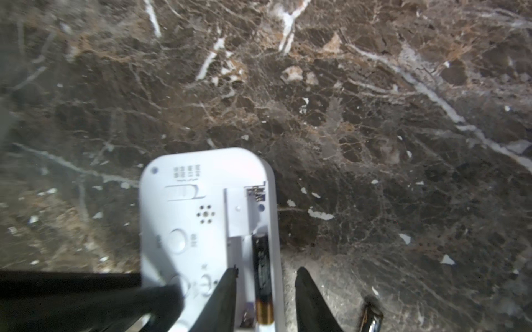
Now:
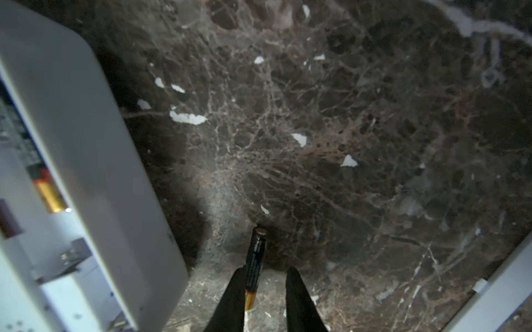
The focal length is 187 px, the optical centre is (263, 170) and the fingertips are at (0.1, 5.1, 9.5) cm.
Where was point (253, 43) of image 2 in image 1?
[371, 171]
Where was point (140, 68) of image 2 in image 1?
[292, 181]
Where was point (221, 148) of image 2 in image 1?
[343, 238]
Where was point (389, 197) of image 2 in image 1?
[488, 295]
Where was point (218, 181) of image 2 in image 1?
[338, 262]
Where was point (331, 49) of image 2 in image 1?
[428, 178]
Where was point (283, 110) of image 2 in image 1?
[392, 216]
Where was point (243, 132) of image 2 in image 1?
[360, 228]
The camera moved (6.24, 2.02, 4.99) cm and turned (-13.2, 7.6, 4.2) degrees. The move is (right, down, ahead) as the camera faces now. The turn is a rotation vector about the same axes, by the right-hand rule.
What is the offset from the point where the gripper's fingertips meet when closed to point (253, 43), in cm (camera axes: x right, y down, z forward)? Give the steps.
In image 1: (371, 171)
Lens distortion: small
Corrected for the turn = (371, 171) rotated by (13.2, -7.6, -4.2) degrees = (341, 122)
Disparity in x = 341 - 253 = 88 px
Pixels from centre = 341 - 263 = 78 px
Depth = (focal length * move right - pixels from centre * move ahead) / disparity = (187 * 6.24 - 78 * 4.99) / 88 = (1166.88 - 389.22) / 88 = 777.66 / 88 = 8.8 cm
Right of the camera ≈ -0.5 cm
Down from the camera ≈ -5.6 cm
Offset = (right, down, depth) - fingertips = (-0.5, -5.6, 8.8) - (0.1, 5.1, 9.5) = (-0.6, -10.7, -0.7) cm
Between the fingers? no
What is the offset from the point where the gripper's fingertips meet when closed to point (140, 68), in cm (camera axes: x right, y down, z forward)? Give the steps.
In image 1: (292, 181)
Lens distortion: small
Corrected for the turn = (292, 181) rotated by (13.2, -7.6, -4.2) degrees = (266, 136)
Disparity in x = 266 - 140 = 126 px
Pixels from centre = 266 - 263 = 3 px
Depth = (focal length * move right - pixels from centre * move ahead) / disparity = (187 * 6.24 - 3 * 4.99) / 126 = (1166.88 - 14.97) / 126 = 1151.91 / 126 = 9.1 cm
Right of the camera ≈ -6.0 cm
Down from the camera ≈ -4.6 cm
Offset = (right, down, depth) - fingertips = (-6.0, -4.6, 9.1) - (0.1, 5.1, 9.5) = (-6.1, -9.7, -0.4) cm
Between the fingers? no
